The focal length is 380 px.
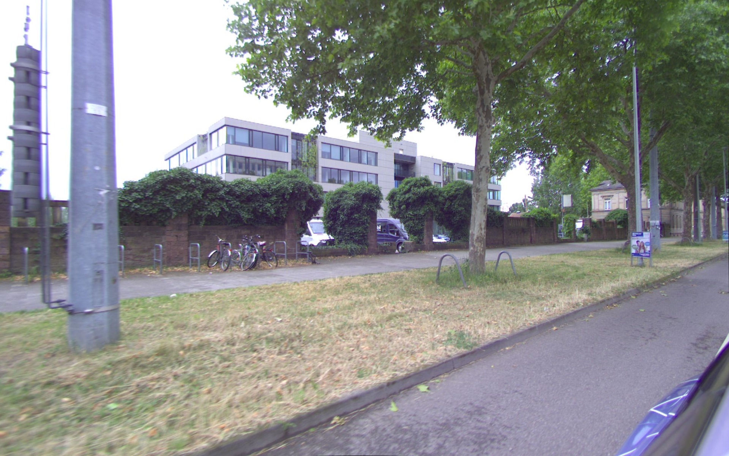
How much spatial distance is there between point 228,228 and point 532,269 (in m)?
11.1

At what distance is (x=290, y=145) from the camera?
2197 inches

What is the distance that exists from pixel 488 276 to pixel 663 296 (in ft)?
11.7

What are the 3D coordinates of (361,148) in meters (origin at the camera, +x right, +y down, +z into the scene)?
(0.36, -12.46, 64.89)

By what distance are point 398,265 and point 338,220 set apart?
6364 mm

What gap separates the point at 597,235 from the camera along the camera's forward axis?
4217cm

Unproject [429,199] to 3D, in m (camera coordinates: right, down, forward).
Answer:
(4.20, -1.40, 22.66)

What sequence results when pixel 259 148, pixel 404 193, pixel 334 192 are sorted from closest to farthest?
1. pixel 334 192
2. pixel 404 193
3. pixel 259 148

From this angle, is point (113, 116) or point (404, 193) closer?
point (113, 116)

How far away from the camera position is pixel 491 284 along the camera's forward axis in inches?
352

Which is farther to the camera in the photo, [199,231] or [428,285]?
[199,231]

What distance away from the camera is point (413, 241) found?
21.6m

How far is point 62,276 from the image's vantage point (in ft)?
35.4

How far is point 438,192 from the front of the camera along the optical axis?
22.9m

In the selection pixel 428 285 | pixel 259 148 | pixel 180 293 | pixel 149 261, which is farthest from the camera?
pixel 259 148

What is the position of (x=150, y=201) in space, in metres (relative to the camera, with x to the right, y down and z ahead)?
(-7.10, -0.73, 12.79)

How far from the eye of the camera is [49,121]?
403 cm

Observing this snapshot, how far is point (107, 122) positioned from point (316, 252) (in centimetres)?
1290

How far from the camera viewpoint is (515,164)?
89.1 ft

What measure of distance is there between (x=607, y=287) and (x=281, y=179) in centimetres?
1210

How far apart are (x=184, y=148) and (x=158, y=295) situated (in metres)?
61.4

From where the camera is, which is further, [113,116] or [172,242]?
[172,242]

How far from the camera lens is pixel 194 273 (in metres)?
11.7
